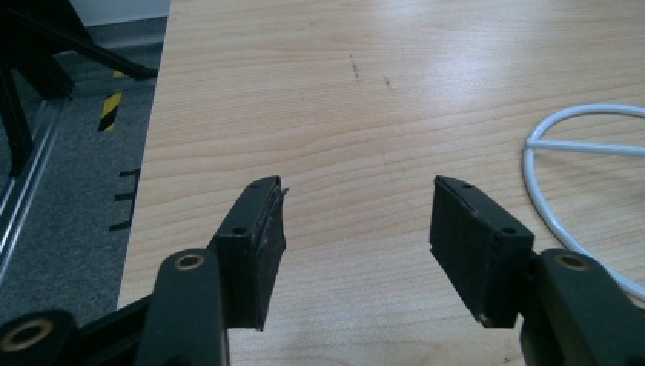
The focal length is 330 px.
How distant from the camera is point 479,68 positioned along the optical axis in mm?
247

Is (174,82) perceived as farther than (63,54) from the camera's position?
No

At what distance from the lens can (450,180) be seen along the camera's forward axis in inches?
3.80

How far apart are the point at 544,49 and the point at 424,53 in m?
0.09

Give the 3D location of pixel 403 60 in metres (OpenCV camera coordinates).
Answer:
(0.062, -0.093, 0.254)

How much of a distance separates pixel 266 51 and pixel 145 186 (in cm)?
14.2

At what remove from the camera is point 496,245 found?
2.82 inches

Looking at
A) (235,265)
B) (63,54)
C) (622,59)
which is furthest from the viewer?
(63,54)

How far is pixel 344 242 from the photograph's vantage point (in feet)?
0.55

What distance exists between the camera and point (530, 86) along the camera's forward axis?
0.23m

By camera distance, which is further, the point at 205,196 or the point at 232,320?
the point at 205,196

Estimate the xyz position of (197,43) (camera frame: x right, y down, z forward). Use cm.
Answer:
(-10.4, -11.5, 27.4)

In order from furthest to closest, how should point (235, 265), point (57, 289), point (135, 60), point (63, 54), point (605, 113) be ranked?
point (63, 54)
point (135, 60)
point (57, 289)
point (605, 113)
point (235, 265)

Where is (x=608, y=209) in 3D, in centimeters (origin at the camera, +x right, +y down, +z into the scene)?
(15.2, 1.4, 17.5)

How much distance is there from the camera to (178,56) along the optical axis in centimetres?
26.5

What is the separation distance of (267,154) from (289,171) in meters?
0.02

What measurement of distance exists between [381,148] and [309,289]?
0.10m

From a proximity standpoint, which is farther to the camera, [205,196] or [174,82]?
[174,82]

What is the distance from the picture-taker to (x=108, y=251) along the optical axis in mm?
806

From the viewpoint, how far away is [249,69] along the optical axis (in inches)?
9.90

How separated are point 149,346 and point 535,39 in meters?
0.33

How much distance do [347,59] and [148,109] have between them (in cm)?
102.3

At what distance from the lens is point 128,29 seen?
3.920ft
